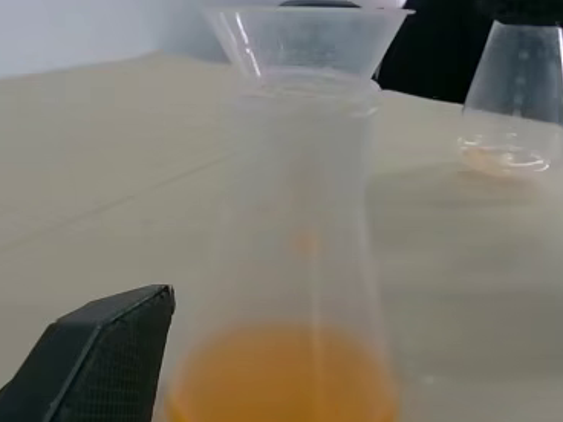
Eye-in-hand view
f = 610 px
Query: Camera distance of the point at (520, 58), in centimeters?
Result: The distance between the lens and the point at (520, 58) is 43.4 centimeters.
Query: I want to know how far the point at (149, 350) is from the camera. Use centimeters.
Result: Seen from the camera, the point at (149, 350) lies at a depth of 9.0 centimeters.
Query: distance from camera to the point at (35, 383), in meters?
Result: In camera coordinates, the point at (35, 383) has a depth of 0.065 meters.
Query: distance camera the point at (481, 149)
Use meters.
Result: Along the camera's viewing axis, the point at (481, 149) is 0.475 meters out.
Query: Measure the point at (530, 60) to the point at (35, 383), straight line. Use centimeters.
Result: The vector from the point at (530, 60) to the point at (35, 383) has a length of 43.9 centimeters.
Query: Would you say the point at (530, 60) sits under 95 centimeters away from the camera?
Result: yes
